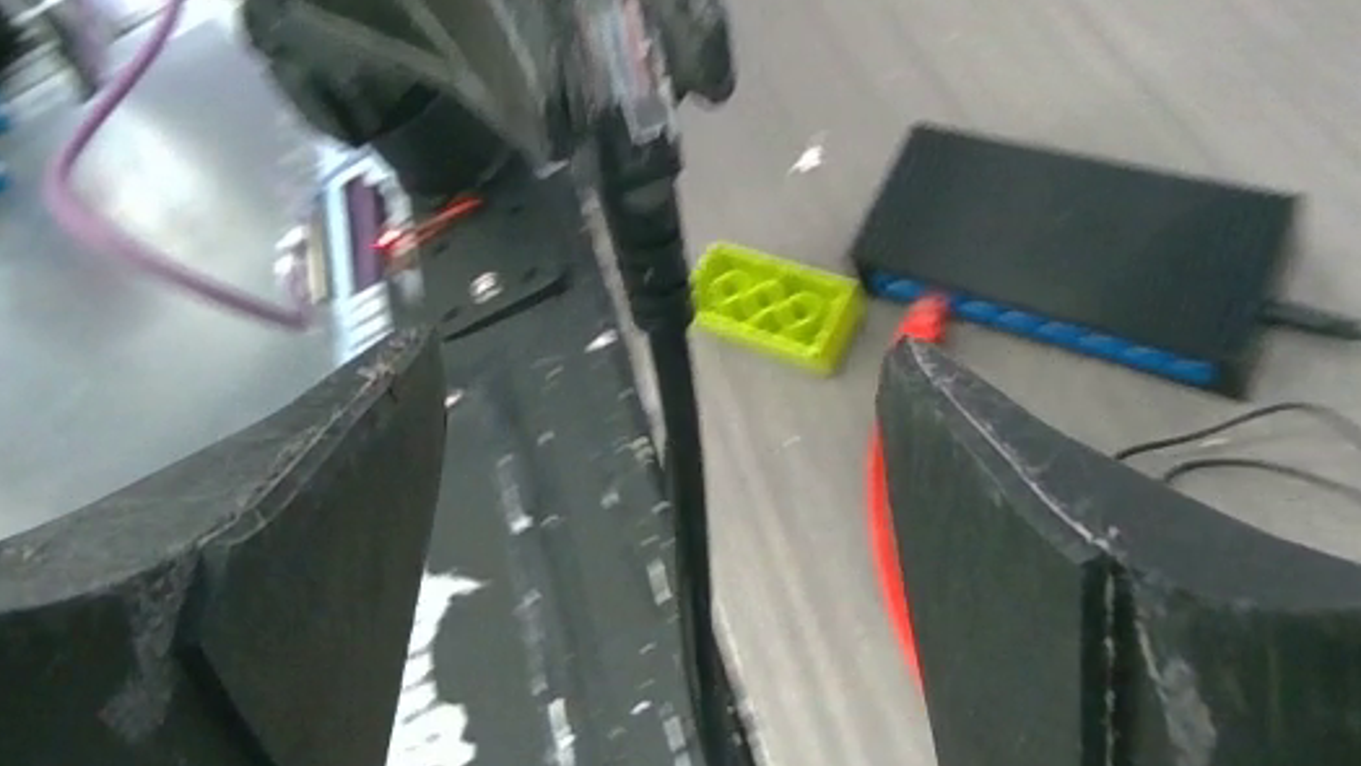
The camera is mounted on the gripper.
The plug and the switch differ in depth, and the closer of them is the plug.
Edge to edge, the switch spans 2.7 inches.
